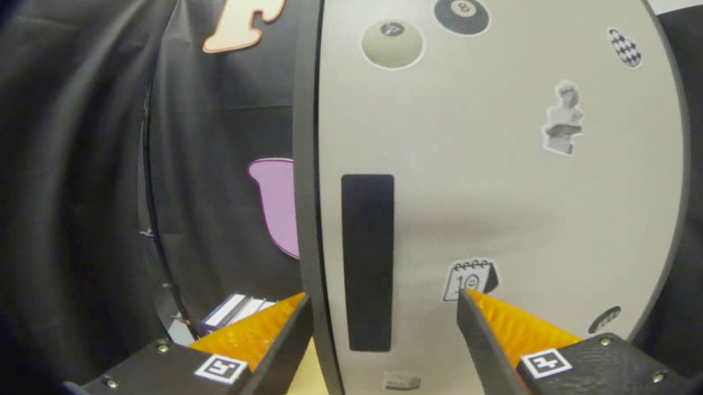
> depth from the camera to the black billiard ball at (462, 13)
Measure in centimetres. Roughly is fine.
18 cm.
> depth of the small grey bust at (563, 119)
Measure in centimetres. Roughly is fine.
19 cm.
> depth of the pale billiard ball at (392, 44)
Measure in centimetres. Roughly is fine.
18 cm.
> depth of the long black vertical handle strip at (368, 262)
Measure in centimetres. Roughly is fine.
20 cm.
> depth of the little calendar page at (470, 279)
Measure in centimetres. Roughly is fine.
20 cm.
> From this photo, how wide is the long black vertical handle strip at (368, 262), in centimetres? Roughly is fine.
4 cm.
